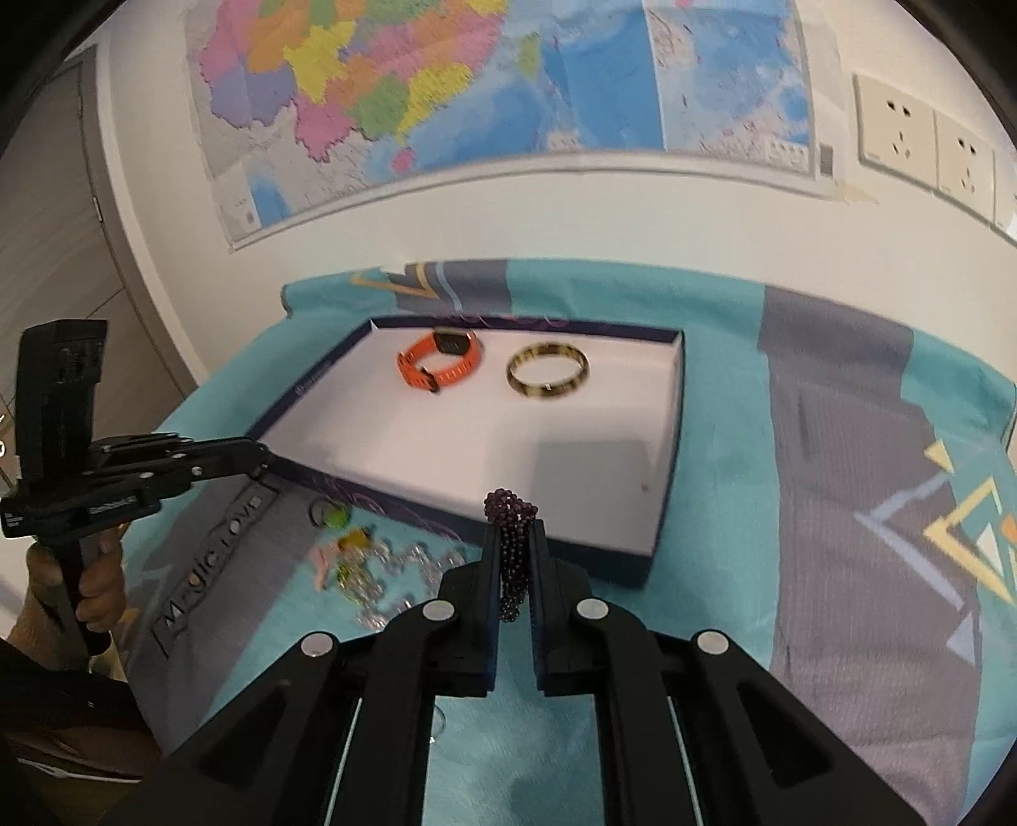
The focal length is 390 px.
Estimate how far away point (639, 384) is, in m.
0.269
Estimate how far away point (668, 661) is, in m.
0.065
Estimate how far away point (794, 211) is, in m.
0.222
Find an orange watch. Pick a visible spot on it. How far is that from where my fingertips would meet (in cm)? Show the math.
Where the fingertips would meet: pixel (513, 546), depth ≈ 12.9 cm
Orange watch: pixel (450, 342), depth ≈ 32.8 cm
Ahead = object depth - fingertip depth = 32.8 - 12.9 = 19.9 cm
Right of the fingertips ≈ -5.3 cm
Down from the fingertips ≈ -12.0 cm
Straight-line distance = sqrt(ahead^2 + right^2 + down^2) = sqrt(19.9^2 + (-5.3)^2 + (-12.0)^2) = 23.8 cm
